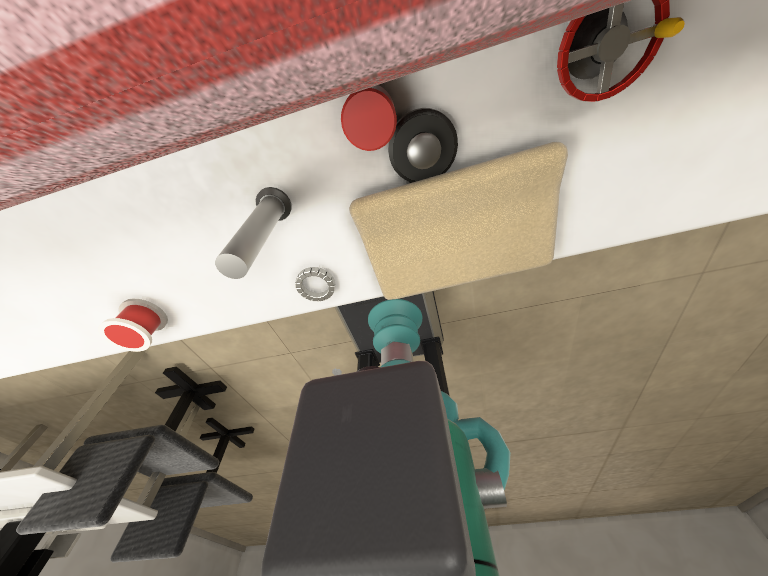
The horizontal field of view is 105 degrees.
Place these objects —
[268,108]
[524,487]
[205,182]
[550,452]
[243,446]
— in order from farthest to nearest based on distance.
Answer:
[524,487]
[550,452]
[243,446]
[205,182]
[268,108]

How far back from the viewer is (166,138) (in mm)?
238

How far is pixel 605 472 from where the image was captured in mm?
3343

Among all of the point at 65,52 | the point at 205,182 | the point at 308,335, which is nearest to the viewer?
the point at 65,52

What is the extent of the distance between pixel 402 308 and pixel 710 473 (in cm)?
543.8

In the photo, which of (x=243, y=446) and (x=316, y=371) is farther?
(x=243, y=446)

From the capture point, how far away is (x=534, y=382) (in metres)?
2.19

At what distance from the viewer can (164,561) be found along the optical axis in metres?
4.08

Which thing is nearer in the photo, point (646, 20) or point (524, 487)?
point (646, 20)

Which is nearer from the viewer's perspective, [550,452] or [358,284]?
[358,284]

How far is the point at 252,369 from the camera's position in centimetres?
204.7

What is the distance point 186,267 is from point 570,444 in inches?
139.91

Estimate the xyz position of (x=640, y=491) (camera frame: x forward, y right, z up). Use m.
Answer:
(3.771, 3.295, -2.614)

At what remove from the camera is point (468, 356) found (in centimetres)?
198.5

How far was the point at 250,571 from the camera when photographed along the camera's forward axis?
5.15m

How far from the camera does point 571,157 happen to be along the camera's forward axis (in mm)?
442

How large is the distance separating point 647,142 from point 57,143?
2.195 ft

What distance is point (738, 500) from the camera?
405.8cm

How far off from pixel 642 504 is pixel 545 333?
4422 millimetres

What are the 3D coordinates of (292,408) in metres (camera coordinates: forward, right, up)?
(2.382, -0.742, -0.978)

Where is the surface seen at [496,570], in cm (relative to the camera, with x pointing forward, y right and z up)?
(6.3, 2.4, -6.1)

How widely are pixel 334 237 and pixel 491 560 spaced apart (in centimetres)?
49.5

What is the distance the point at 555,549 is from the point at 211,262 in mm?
6191
